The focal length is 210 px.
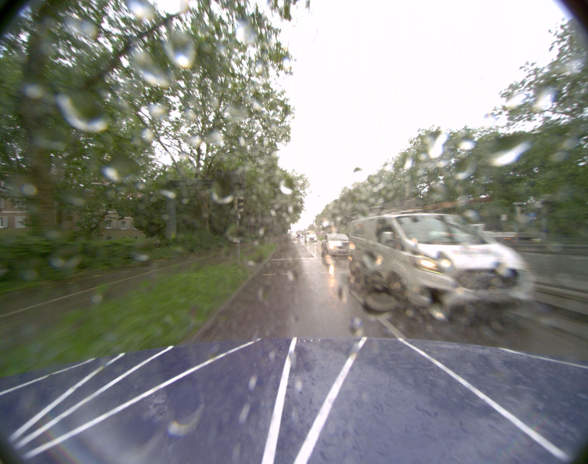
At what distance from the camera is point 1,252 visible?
4.82 m

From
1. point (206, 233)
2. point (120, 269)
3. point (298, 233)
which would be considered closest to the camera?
point (120, 269)

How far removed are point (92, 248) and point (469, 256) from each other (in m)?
11.0

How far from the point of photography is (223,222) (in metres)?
23.7

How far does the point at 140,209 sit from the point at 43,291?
26477 millimetres

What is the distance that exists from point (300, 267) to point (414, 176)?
38.0 m

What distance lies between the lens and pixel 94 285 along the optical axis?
6.19 m

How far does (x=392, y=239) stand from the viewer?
4473mm

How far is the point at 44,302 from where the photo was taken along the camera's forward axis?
468 cm

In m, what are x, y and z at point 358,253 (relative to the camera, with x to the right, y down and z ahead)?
(1.89, 0.57, 6.14)

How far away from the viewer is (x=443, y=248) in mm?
3662

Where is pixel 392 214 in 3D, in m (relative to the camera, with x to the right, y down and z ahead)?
(2.45, -0.50, 5.21)

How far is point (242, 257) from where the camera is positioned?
38.7 feet

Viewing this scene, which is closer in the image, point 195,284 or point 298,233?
point 195,284

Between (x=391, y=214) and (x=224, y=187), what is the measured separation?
1085 centimetres

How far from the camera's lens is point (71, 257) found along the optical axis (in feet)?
21.6

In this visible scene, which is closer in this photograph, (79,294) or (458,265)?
(458,265)

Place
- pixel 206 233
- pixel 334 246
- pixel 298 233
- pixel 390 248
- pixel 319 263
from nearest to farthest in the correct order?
pixel 390 248 → pixel 319 263 → pixel 334 246 → pixel 206 233 → pixel 298 233

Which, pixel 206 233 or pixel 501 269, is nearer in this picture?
pixel 501 269

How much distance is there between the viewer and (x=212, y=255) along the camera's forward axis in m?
14.1

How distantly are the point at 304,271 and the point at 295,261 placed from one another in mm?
3163

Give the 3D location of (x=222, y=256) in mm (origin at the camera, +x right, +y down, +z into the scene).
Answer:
(-4826, 1455, 13757)

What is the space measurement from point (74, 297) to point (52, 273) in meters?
2.09
